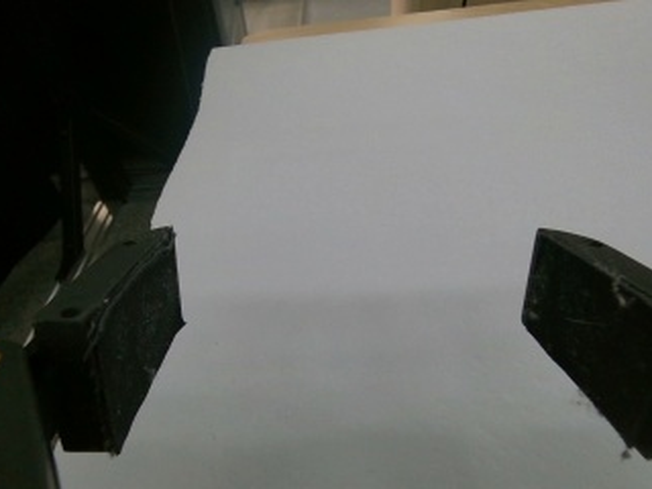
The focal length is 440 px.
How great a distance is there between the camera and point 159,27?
1140mm

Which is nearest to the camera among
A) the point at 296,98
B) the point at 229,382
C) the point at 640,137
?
the point at 229,382

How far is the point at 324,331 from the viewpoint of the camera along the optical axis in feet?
0.490

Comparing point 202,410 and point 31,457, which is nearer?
point 31,457

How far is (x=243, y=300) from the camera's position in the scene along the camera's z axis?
0.530ft

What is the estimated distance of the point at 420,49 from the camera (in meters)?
0.314

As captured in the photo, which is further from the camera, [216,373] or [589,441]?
[216,373]

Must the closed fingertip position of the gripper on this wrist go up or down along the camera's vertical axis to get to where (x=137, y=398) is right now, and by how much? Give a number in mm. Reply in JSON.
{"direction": "down", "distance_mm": 23}

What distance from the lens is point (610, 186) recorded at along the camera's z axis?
19.6cm

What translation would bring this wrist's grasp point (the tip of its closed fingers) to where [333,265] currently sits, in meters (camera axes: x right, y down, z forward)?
(-0.003, 0.002, 0.058)

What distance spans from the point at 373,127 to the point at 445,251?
3.86 inches

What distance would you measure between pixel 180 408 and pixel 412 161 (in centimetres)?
15.1

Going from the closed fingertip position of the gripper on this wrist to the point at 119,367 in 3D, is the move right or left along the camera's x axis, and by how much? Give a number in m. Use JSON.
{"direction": "left", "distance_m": 0.041}

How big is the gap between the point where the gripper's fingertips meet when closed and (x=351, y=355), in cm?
4.3

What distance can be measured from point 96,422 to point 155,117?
1381mm

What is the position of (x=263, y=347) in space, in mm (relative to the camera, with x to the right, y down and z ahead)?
(-21, 35, 148)

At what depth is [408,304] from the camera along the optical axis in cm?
15.5

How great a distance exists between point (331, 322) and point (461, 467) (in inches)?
2.28

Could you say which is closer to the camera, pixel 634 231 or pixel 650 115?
pixel 634 231

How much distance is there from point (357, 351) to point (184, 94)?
4.277ft

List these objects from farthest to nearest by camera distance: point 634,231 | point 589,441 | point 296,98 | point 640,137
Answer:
point 296,98 > point 640,137 > point 634,231 > point 589,441

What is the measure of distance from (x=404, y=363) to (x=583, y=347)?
0.067 metres

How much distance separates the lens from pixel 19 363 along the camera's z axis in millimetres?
60

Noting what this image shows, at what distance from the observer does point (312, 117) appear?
0.256 m

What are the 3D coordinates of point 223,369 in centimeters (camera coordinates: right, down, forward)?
(-3.4, 4.1, 14.4)

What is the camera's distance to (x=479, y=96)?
0.846ft

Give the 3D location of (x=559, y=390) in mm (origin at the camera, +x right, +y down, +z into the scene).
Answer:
(68, 43, 132)
